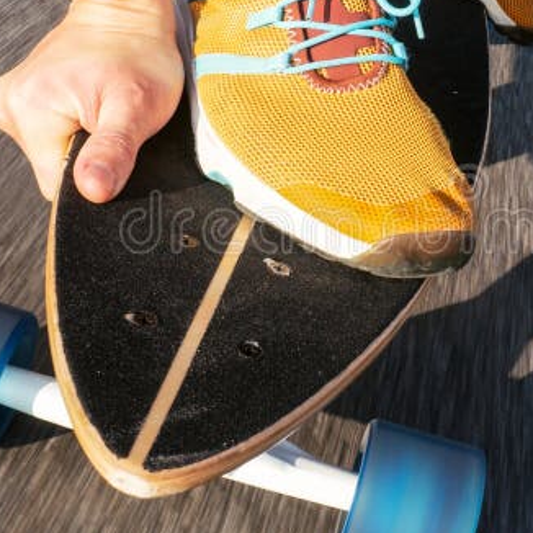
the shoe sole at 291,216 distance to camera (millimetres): 511
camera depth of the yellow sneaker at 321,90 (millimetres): 528
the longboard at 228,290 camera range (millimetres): 495
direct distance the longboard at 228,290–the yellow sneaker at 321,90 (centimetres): 11.1
